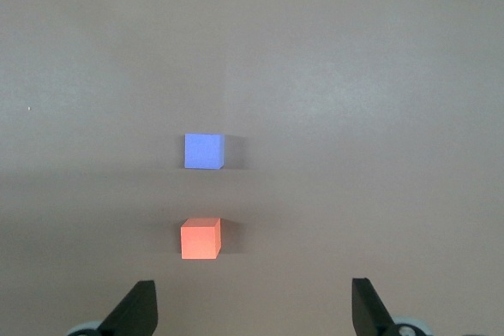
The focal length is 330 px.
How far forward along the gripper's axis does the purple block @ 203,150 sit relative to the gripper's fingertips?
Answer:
roughly 421 mm
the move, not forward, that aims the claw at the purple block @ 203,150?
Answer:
left by 112 mm / up by 35 mm
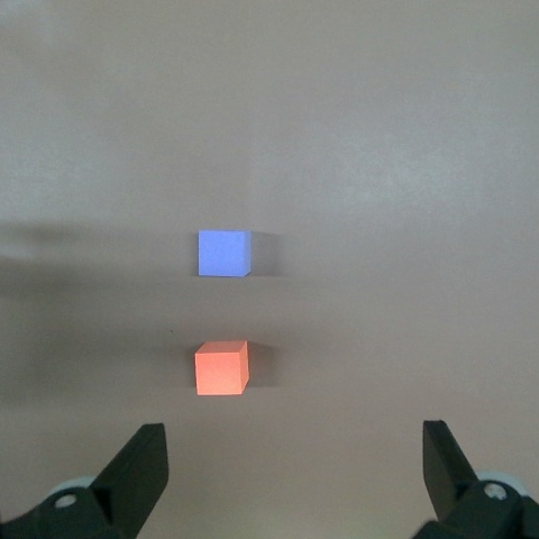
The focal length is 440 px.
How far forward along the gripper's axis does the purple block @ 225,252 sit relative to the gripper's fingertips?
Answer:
roughly 418 mm
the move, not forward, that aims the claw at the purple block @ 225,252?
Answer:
left by 116 mm / up by 37 mm
